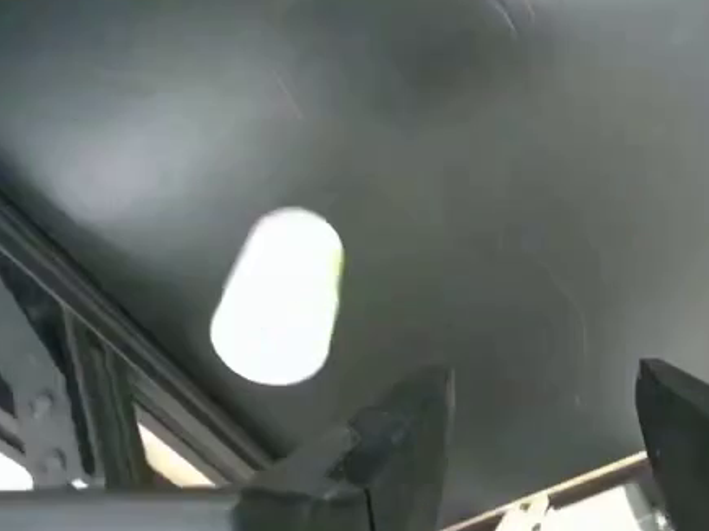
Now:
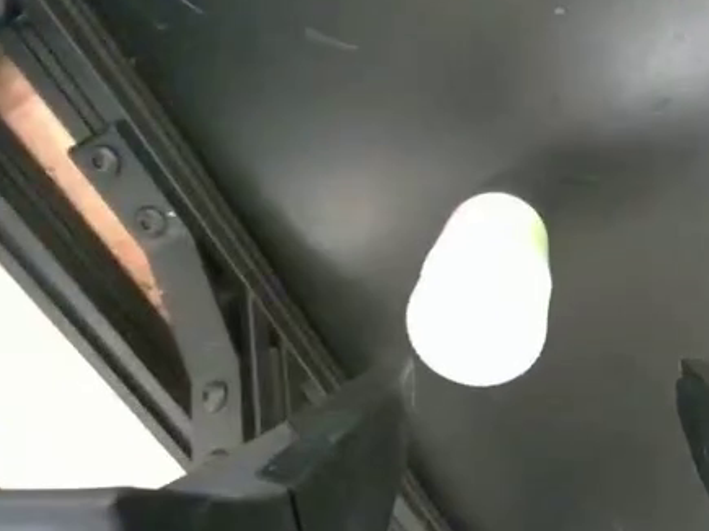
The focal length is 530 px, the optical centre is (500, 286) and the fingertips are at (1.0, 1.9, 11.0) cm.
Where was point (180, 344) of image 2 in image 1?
out of view
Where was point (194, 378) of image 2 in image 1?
[14, 386]
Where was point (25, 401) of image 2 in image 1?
out of view
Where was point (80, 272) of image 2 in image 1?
out of view
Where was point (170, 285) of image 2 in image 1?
out of view
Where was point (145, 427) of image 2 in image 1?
out of view
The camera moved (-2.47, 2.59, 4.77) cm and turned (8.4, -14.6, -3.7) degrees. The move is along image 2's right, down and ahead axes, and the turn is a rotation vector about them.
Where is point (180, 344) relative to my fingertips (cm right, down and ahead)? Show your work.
Same point in image 1: out of view, so can't triangulate
Depth by eye ≈ 16.8 cm
Right of the camera ≈ -10.3 cm
Down from the camera ≈ 1.9 cm
From the fingertips = (right, down, depth) - fingertips = (-10.3, 1.9, 16.8) - (1.0, 1.9, 11.0) = (-11.3, 0.0, 5.8) cm
Between the fingers? no
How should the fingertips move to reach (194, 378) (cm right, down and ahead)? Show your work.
Same point in image 1: (14, 386)
Lens distortion: small
Corrected for the turn = (14, 386) rotated by (-8.4, 14.6, 3.7) degrees = (202, 421)
Disparity in y = 421 - 378 = 43 px
Pixels from centre = 421 - 286 = 135 px
Depth = (focal length * move down - pixels from centre * move ahead) / disparity = (530 * 2.59 - 135 * 4.77) / 43 = (1372.7 - 643.95) / 43 = 728.75 / 43 = 16.9 cm
Right of the camera = (x - centre x) * depth / focal length = (194 - 500) * 16.9 / 530 = -9.8 cm
Down from the camera = (y - centre y) * depth / focal length = (378 - 286) * 16.9 / 530 = 2.9 cm
From the fingertips = (right, down, depth) - fingertips = (-9.8, 2.9, 16.9) - (1.0, 1.9, 11.0) = (-10.8, 1.0, 5.9) cm
Between the fingers? no
